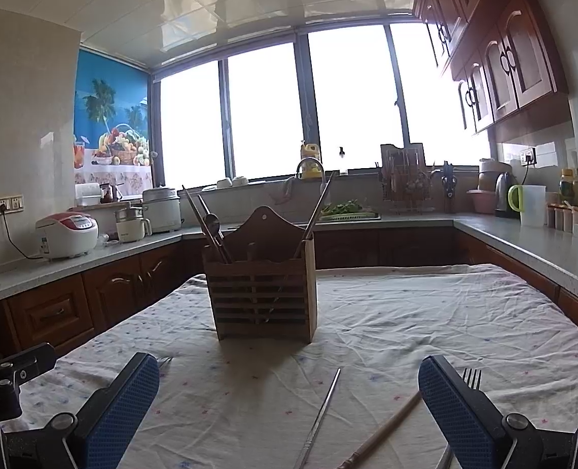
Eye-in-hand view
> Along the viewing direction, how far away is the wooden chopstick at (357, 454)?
0.19 m
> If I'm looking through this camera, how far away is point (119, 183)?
2.08 m
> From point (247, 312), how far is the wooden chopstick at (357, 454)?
0.26 m
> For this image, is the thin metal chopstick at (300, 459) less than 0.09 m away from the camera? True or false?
false
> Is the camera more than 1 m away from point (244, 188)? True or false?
true
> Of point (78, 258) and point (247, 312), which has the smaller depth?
point (247, 312)
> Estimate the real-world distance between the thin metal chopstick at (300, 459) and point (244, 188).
2.05 m
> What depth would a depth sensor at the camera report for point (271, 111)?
2.24 m
